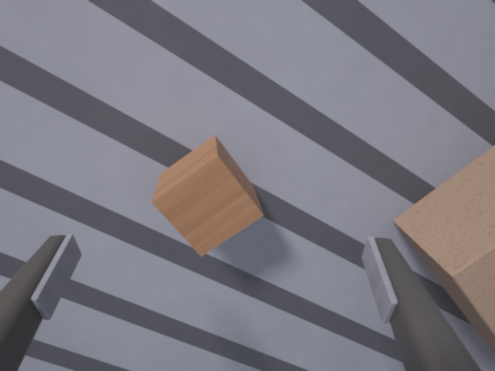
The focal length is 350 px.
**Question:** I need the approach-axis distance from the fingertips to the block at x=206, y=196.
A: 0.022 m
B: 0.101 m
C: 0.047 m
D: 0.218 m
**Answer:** C

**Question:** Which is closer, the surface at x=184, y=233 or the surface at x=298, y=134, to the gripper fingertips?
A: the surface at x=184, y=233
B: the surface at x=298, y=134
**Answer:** A

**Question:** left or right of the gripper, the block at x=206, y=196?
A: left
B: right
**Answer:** A

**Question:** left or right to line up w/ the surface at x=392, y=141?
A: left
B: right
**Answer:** B

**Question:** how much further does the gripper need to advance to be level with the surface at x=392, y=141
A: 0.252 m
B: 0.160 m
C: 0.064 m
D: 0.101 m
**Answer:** D

